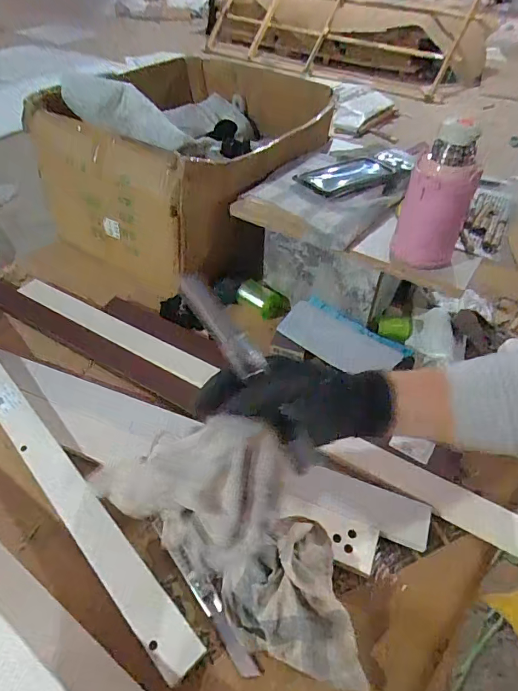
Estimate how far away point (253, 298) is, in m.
0.89
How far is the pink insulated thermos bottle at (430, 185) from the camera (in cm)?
62.5
